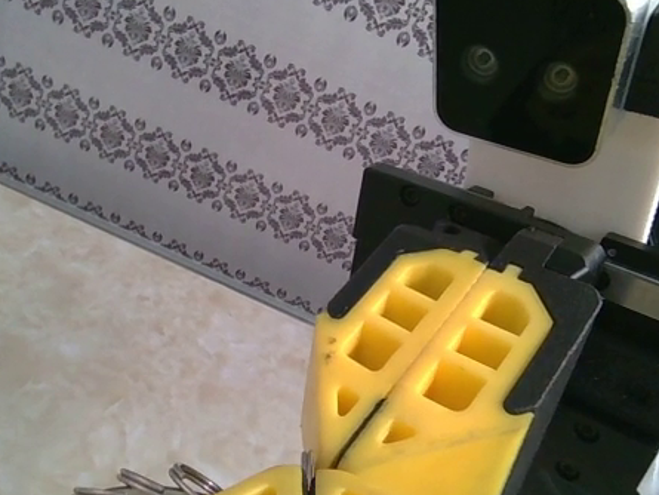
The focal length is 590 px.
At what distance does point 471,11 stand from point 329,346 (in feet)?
0.26

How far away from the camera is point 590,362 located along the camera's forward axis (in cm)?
15.9

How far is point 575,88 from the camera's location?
0.13m

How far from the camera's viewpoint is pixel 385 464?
105 mm

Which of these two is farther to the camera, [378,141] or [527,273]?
[378,141]

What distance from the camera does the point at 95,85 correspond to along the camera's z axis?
0.68m

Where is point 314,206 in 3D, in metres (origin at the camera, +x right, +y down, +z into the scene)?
(-0.018, -0.048, 0.711)

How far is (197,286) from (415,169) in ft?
0.92

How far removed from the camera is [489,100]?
0.14 metres

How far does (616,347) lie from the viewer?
0.16 m

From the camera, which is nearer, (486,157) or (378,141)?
(486,157)

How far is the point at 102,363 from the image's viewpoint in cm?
50.2

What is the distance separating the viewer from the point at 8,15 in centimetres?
65.8

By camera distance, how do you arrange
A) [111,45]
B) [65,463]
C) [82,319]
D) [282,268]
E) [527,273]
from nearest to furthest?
1. [527,273]
2. [65,463]
3. [82,319]
4. [111,45]
5. [282,268]

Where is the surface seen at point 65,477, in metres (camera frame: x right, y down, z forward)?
(-0.190, 0.166, 0.401)

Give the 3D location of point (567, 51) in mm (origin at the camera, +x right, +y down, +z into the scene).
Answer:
(49, -40, 123)

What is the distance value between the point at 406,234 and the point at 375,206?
0.03 metres

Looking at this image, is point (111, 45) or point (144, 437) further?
point (111, 45)

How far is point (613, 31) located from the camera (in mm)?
116

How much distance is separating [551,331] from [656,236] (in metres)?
0.14

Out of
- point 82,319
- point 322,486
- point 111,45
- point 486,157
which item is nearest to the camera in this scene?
point 322,486

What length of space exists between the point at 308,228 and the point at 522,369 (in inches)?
24.15

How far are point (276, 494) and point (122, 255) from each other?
0.60 meters
